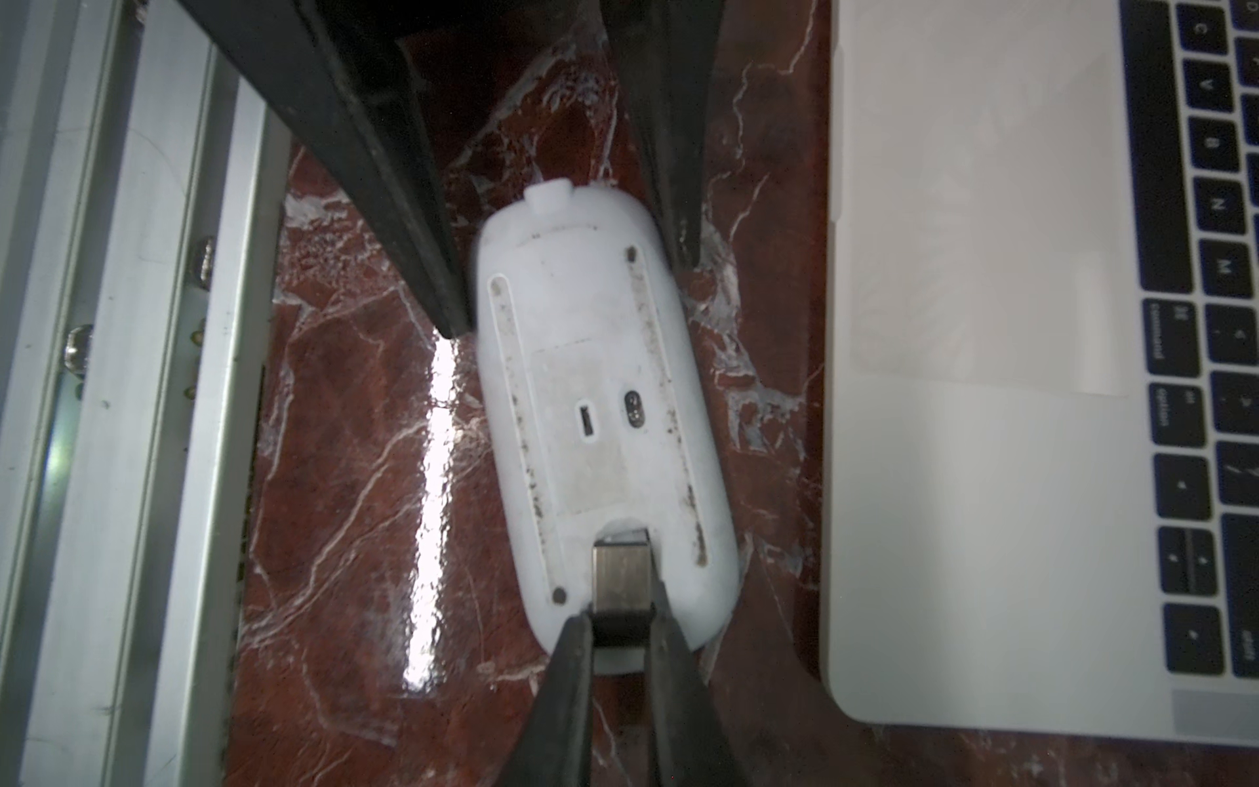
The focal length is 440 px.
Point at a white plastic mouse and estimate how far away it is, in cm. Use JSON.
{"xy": [600, 433], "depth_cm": 10.3}
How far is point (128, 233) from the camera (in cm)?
12.7
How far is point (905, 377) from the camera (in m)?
0.125
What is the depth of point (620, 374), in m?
0.103
